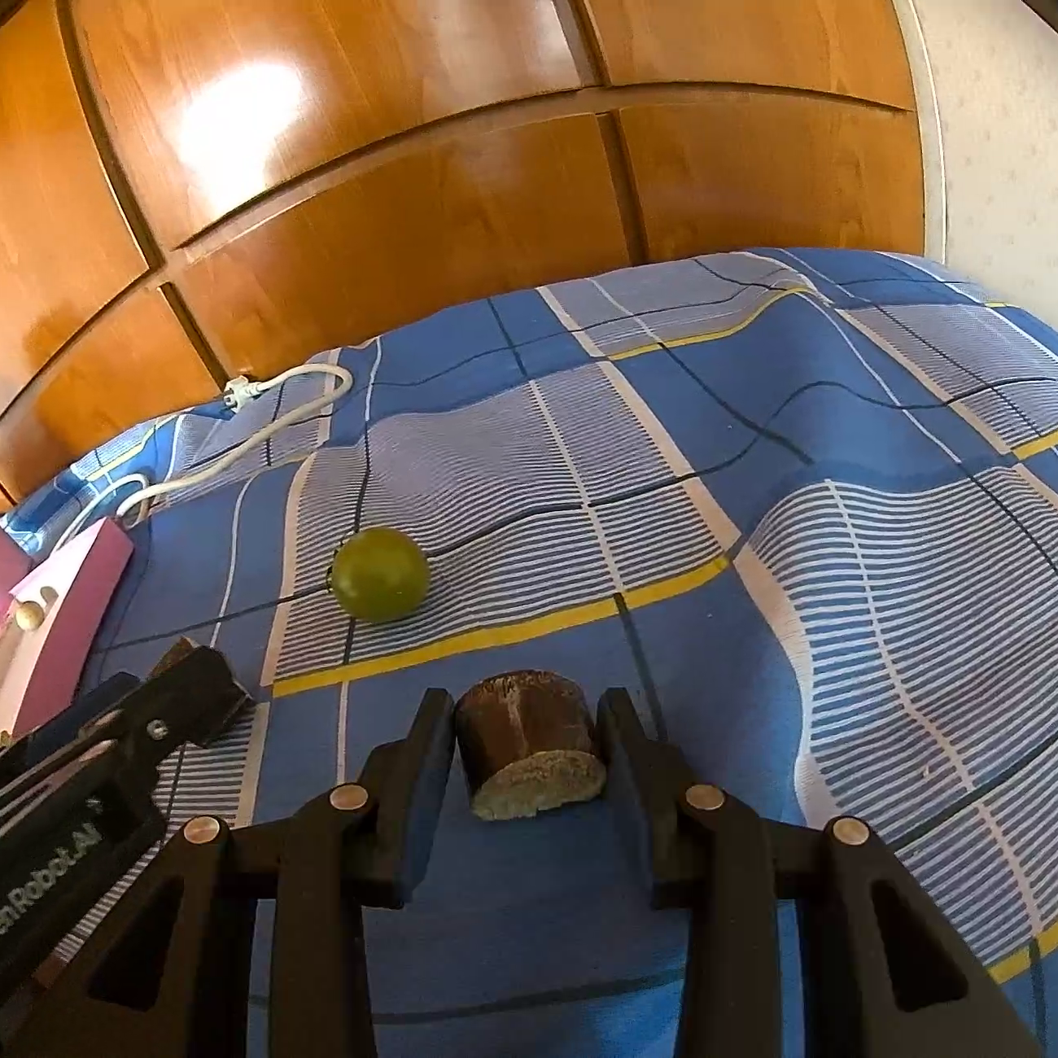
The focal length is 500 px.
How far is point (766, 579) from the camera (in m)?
0.132
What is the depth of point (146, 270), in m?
0.280
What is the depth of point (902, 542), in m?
0.130
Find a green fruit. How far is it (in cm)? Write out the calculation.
Location: (378, 573)
Edge pixels: (378, 526), (378, 624)
Apparent span = 624 − 526 = 98 px
Physical span ≈ 3.3 cm
Distance = focal length × physical span / apparent span = 500 × 3.3 / 98 = 16.8 cm
